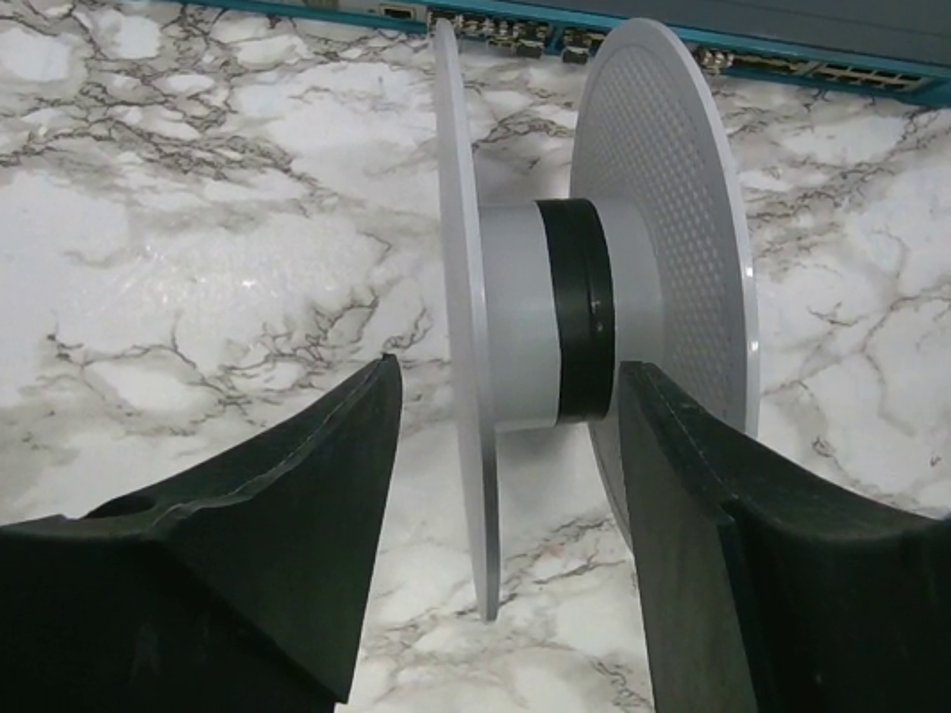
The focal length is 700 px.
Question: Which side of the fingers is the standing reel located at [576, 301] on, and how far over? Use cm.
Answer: 1.6 centimetres right, approximately.

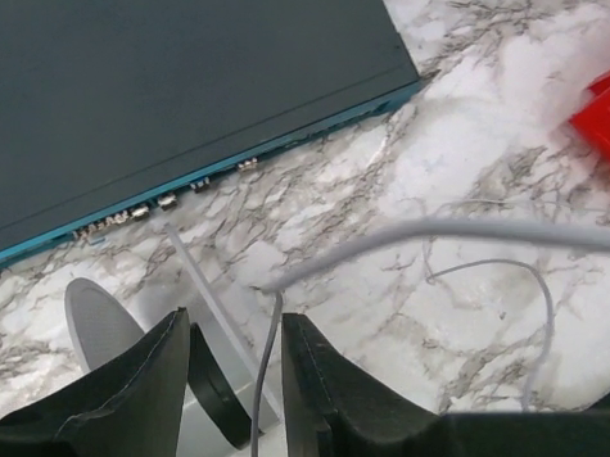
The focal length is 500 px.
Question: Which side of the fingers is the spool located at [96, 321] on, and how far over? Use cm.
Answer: 8.3 centimetres left, approximately.

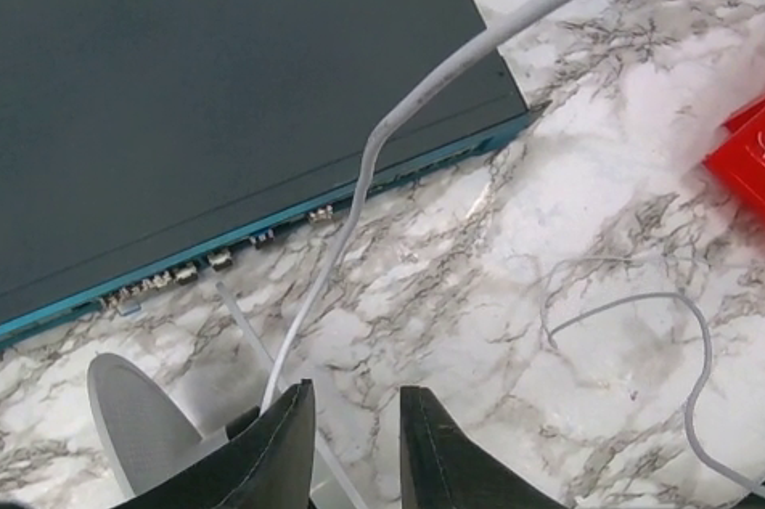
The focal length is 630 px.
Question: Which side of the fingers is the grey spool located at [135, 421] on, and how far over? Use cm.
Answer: 10.0 centimetres left, approximately.

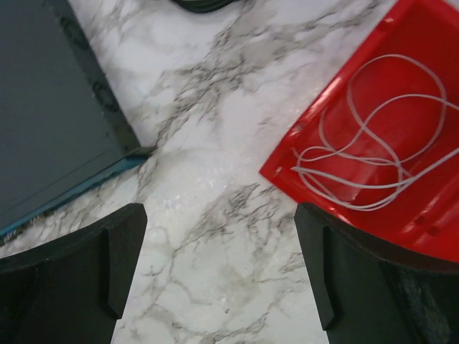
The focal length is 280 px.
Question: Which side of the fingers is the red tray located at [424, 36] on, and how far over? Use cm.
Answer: 15.8 centimetres right, approximately.

